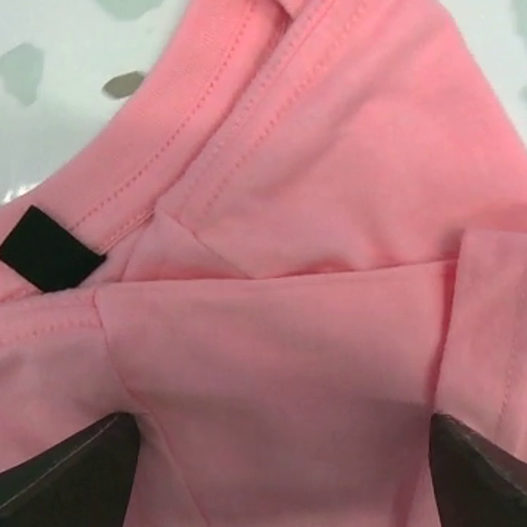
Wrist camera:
Measure the width of the dark neck tag from the image.
Options: 2.0cm | 1.0cm
2.0cm
I want to know how far the dark neck tag is from the camera.
Options: 9.0cm | 14.2cm
14.2cm
